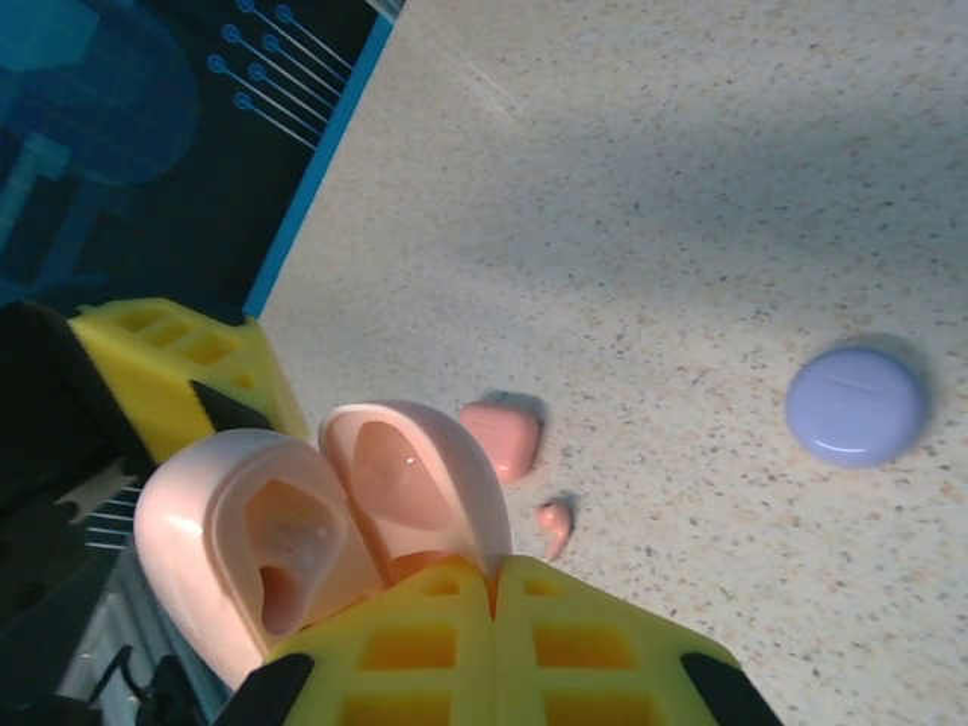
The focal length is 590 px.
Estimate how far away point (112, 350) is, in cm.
13.1
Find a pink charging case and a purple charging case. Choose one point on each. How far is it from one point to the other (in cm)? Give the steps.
Pink charging case: at (325, 530), depth ≈ 8.2 cm
Purple charging case: at (856, 404), depth ≈ 23.0 cm
Gap across the image ≈ 16.8 cm
Depth gap = 23.0 − 8.2 = 14.8 cm
Total distance = √(gap across the image² + depth gap²) = √(16.8² + 14.8²) = 22.4 cm
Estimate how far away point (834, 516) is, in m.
0.240
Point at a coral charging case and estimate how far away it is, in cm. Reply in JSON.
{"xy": [504, 434], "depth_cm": 34.4}
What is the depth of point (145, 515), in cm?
7.4
